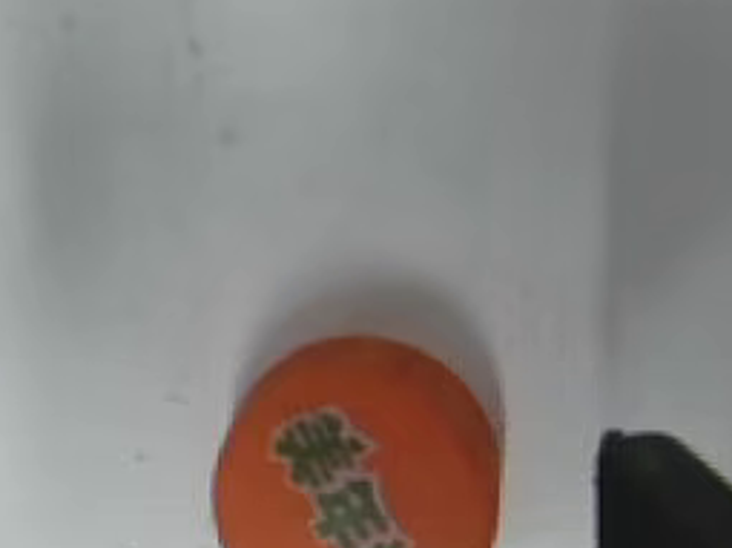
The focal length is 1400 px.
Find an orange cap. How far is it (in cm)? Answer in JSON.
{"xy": [360, 451], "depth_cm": 13.6}
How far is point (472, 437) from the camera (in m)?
0.137
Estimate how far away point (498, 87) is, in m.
0.137
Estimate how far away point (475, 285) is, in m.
0.143
